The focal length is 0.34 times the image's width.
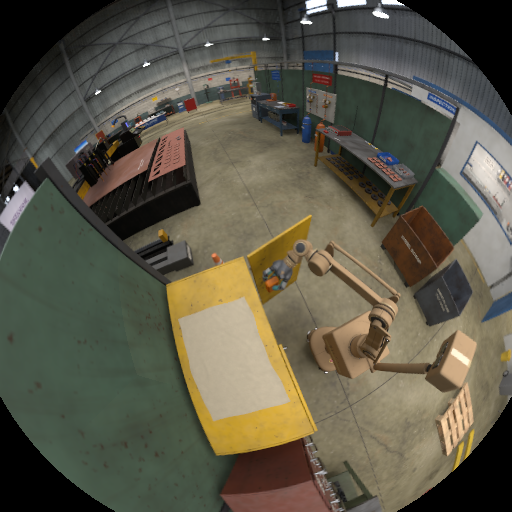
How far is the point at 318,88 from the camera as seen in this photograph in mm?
2513

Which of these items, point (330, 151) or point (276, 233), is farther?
point (330, 151)

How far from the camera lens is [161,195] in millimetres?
2528

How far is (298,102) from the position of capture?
136.18 inches

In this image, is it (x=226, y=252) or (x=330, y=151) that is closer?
(x=226, y=252)

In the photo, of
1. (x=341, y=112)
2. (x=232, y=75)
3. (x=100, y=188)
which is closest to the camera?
(x=341, y=112)

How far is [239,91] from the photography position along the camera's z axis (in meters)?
9.253

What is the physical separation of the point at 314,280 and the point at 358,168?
2.654m

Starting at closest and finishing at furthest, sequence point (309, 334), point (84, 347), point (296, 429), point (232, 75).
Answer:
point (84, 347)
point (296, 429)
point (309, 334)
point (232, 75)

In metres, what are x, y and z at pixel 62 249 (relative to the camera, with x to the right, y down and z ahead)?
(-0.522, -0.018, 0.265)

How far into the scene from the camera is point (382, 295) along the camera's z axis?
1.863m

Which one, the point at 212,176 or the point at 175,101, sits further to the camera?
the point at 175,101

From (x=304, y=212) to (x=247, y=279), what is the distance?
2.177m

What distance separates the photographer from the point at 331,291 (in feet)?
6.570

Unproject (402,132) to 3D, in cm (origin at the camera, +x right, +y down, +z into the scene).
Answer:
(221.5, -186.7, 151.4)

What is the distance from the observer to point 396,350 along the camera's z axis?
4.840 ft

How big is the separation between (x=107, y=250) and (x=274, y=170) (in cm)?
345.6

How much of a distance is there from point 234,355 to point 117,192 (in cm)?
397.8

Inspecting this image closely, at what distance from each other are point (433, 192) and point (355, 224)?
146.3 centimetres

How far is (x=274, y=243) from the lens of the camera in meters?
0.927

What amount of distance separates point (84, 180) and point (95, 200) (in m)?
0.604

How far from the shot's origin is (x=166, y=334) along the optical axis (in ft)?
2.264

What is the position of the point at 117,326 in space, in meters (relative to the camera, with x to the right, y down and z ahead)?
(-0.445, 0.226, 0.409)
